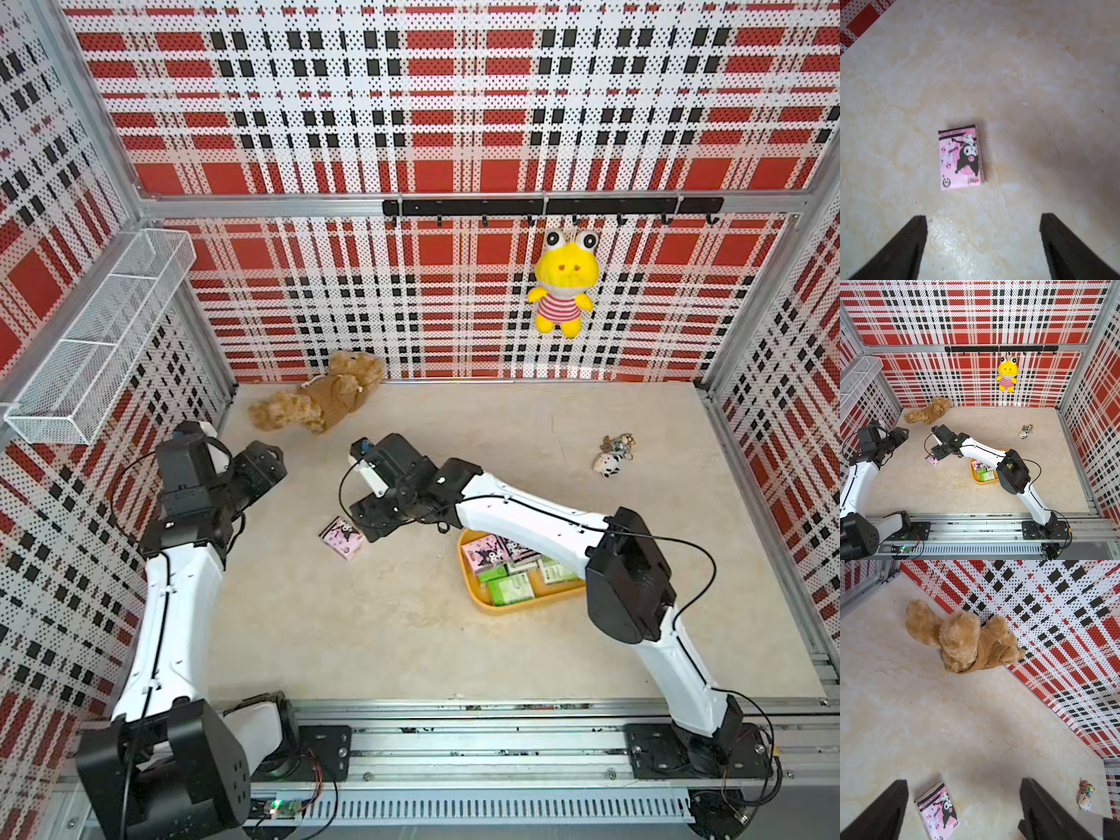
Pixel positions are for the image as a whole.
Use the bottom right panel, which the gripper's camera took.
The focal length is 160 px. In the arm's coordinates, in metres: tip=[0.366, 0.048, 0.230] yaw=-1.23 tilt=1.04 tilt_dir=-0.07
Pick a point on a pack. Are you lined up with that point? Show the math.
Pack: at (938, 812)
Going straight down, the gripper lands at: (888, 781)
Offset right in the image ≈ 0.083 m
Offset up in the image ≈ -0.044 m
Image right, in the arm's axes = (cos(yaw), sin(yaw)) = (cos(-1.23), sin(-1.23)) = (0.334, -0.942)
Image up, in the arm's axes = (-sin(yaw), cos(yaw)) = (0.942, 0.334)
Move = offset right * image right + offset up * image up = 0.083 * (0.334, -0.942) + (-0.044) * (0.942, 0.334) = (-0.014, -0.093) m
Goal = tip + move = (0.366, 0.048) + (-0.014, -0.093) = (0.352, -0.045) m
Distance to move = sqrt((-0.014)^2 + (-0.093)^2) = 0.094 m
Lined up (within 0.02 m)? 0.094 >= 0.02, so no
